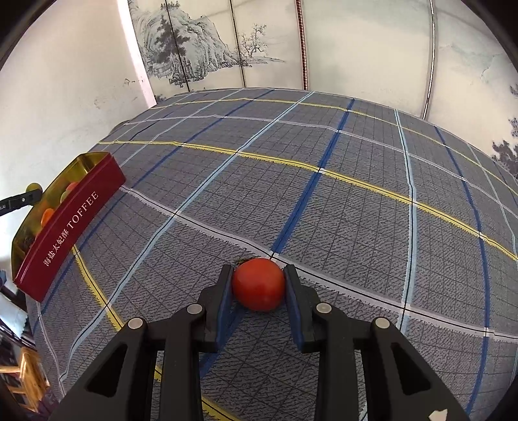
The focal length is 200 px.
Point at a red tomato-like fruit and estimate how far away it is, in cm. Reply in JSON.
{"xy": [258, 281], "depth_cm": 10.5}
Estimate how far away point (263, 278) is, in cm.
10.6
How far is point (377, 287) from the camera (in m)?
0.112
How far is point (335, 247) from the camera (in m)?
0.138
